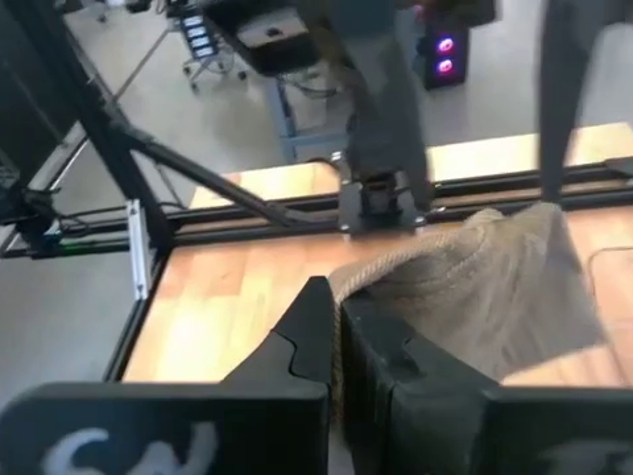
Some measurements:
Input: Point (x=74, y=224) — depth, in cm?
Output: roughly 77.1 centimetres
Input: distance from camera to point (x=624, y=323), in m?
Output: roughly 0.488 metres
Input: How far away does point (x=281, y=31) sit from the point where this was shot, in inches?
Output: roughly 7.0 inches
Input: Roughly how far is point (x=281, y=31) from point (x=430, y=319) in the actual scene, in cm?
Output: roughly 13.4 centimetres
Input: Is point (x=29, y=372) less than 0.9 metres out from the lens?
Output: no
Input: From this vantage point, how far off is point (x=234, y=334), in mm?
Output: roughly 570 millimetres
